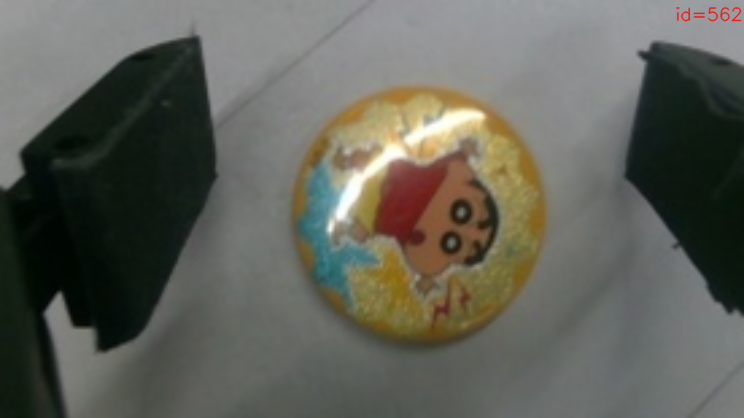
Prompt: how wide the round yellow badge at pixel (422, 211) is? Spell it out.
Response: Forty-three millimetres.

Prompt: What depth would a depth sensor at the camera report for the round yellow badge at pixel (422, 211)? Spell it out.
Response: One hundred two millimetres.

